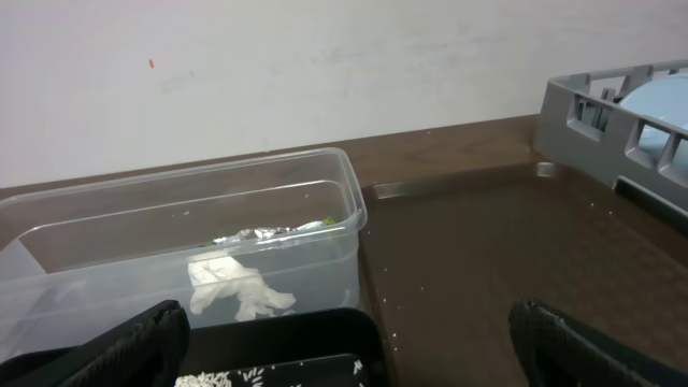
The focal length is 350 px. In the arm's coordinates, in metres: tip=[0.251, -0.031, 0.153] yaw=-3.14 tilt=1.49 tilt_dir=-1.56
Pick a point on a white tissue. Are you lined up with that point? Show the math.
White tissue: at (223, 280)
Going straight down, the gripper lands: below the image
Offset right in the image ≈ -0.091 m
Offset up in the image ≈ 0.109 m
Image right, in the arm's axes = (cos(yaw), sin(yaw)) = (cos(-3.14), sin(-3.14)) = (-1.000, -0.002)
Image up, in the arm's axes = (-sin(yaw), cos(yaw)) = (0.002, -1.000)
Move = offset right × image right + offset up × image up = -0.091 × (-1.000, -0.002) + 0.109 × (0.002, -1.000) = (0.091, -0.109) m
Target = tip + move = (0.251, -0.031) + (0.091, -0.109) = (0.342, -0.140) m
Length of the move = √(0.091² + (-0.109)²) = 0.142 m
Lined up (within 0.02 m)? 0.142 ≥ 0.02, so no
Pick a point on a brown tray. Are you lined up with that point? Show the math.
Brown tray: at (484, 238)
Going straight down, the gripper lands: below the image
Offset right in the image ≈ 0.133 m
Offset up in the image ≈ 0.227 m
Image right, in the arm's axes = (cos(yaw), sin(yaw)) = (cos(-3.14), sin(-3.14)) = (-1.000, -0.002)
Image up, in the arm's axes = (-sin(yaw), cos(yaw)) = (0.002, -1.000)
Move = offset right × image right + offset up × image up = 0.133 × (-1.000, -0.002) + 0.227 × (0.002, -1.000) = (-0.133, -0.227) m
Target = tip + move = (0.251, -0.031) + (-0.133, -0.227) = (0.118, -0.258) m
Length of the move = √((-0.133)² + (-0.227)²) = 0.263 m
Lined up (within 0.02 m)? 0.263 ≥ 0.02, so no
